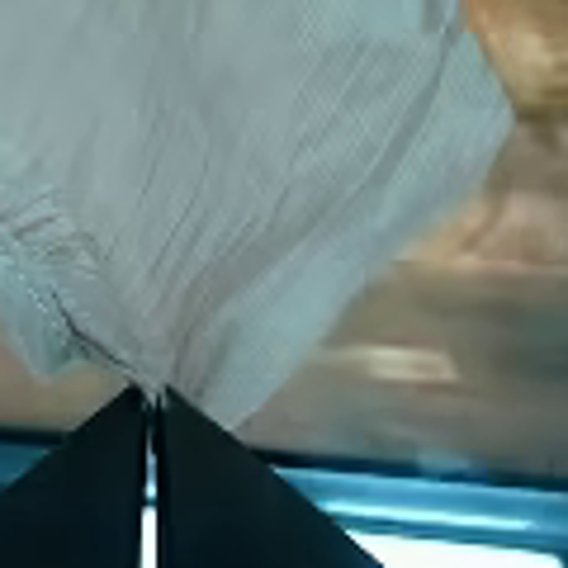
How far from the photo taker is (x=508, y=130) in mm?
273

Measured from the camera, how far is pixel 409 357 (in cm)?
29.0

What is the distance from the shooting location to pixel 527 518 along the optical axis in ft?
0.995

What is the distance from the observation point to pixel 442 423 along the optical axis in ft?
0.970

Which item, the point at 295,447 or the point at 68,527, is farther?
the point at 295,447

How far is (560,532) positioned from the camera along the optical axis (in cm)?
30.4

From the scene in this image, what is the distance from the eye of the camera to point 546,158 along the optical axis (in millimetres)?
276

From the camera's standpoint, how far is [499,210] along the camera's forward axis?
0.279 metres

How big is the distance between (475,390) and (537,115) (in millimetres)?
72

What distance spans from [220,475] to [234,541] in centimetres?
1.8

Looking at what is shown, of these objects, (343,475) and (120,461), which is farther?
(343,475)

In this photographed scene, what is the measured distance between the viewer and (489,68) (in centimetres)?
26.9

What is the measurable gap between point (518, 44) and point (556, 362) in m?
0.082

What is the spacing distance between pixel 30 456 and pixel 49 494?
17.6 centimetres

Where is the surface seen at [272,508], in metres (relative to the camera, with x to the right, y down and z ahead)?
(-0.001, 0.026, 0.124)

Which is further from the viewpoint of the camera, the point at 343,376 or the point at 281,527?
the point at 343,376

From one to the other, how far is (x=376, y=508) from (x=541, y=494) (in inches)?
1.73

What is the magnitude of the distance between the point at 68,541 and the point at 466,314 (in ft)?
0.627

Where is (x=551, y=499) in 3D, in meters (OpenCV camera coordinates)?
(0.071, 0.058, 0.302)

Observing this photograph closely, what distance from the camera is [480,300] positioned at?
286 mm

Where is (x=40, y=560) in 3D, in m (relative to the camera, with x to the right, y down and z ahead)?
(-0.024, 0.028, 0.105)
